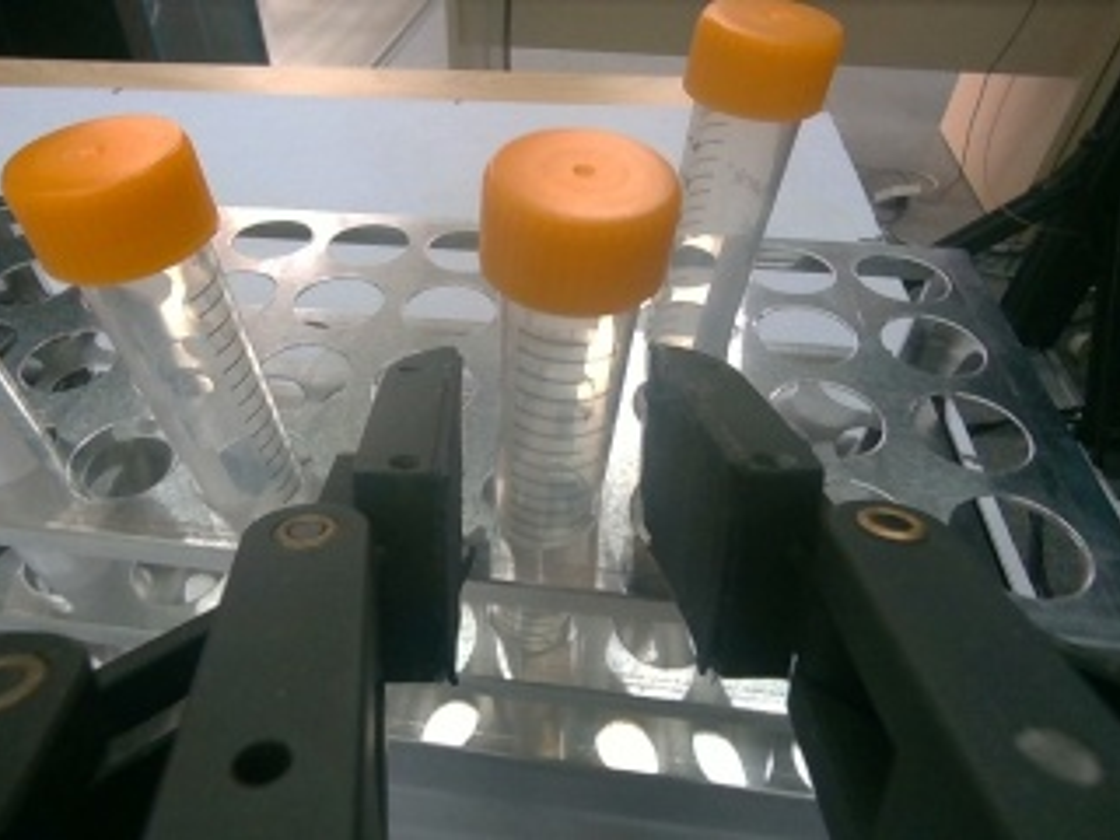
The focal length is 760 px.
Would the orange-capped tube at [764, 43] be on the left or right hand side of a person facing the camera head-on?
left
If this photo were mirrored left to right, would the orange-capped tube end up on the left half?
yes
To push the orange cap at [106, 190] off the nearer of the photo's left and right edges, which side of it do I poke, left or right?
right
